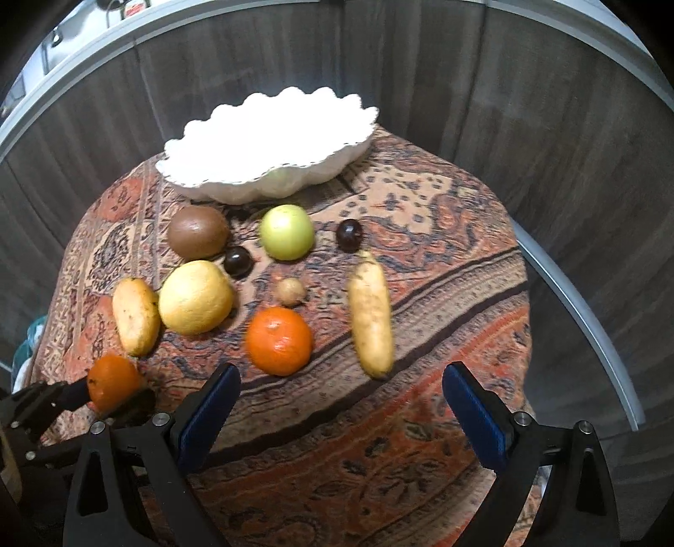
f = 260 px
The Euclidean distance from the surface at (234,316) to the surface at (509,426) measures 19.9 cm.
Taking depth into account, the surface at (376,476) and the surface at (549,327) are 38.6 cm apart.
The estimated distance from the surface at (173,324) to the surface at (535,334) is 51.7 cm.
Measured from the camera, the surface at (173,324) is 16.1 cm away.
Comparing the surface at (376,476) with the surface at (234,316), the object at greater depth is the surface at (234,316).
